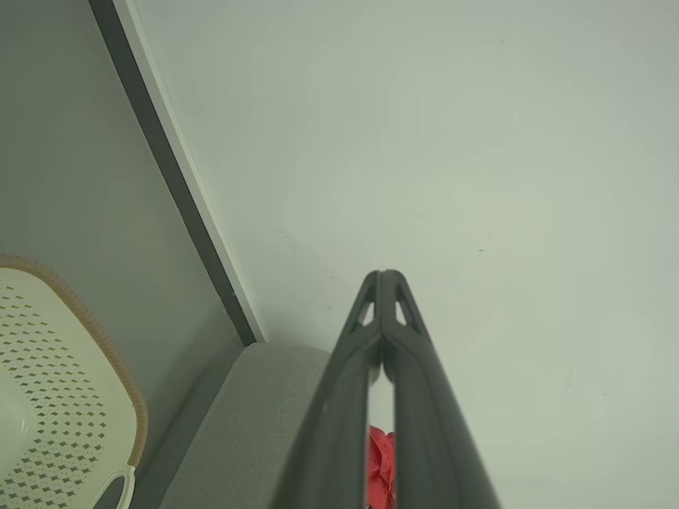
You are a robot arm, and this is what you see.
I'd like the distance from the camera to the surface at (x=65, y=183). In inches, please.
22 in
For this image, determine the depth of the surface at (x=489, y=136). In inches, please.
22 in
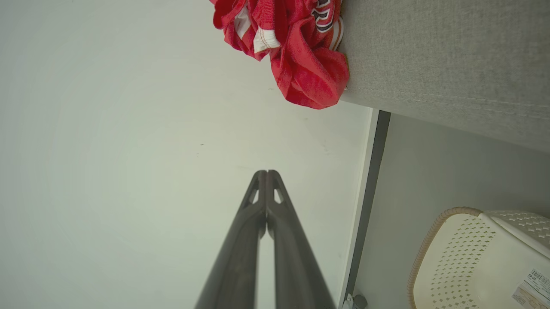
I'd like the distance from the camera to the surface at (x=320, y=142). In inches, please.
27 in
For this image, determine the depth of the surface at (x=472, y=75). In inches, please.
5 in
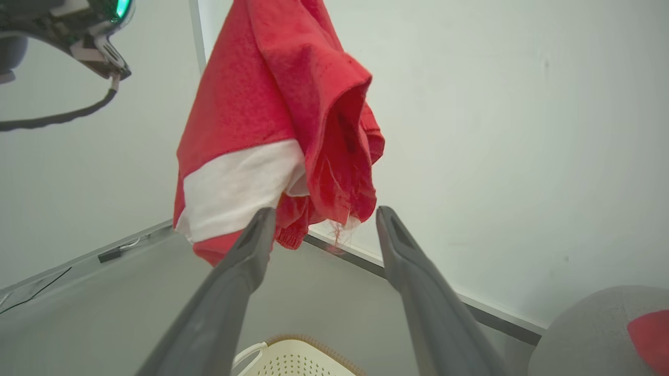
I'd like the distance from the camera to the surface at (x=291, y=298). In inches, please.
24 in
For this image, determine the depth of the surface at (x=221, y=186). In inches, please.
5 in
